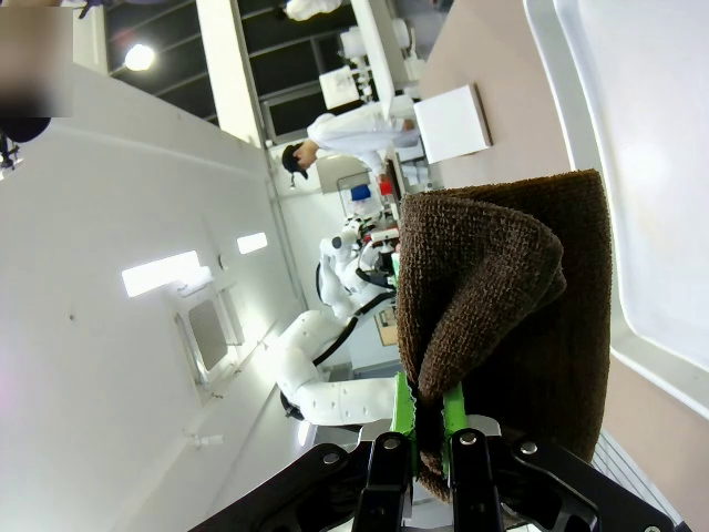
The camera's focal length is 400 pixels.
[request] Which one is more distant from the lens: the spot at (158,323) or the folded dark brown cloth at pixel (499,300)? Format: JSON
[reply] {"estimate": "spot at (158,323)"}
[request] How far does the spot at (158,323) sit from the folded dark brown cloth at pixel (499,300), in m? Format: JSON
[reply] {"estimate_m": 2.61}
[request] Find the depth of the spot at (205,323). Report lengths in m. Format: JSON
[reply] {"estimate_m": 2.98}
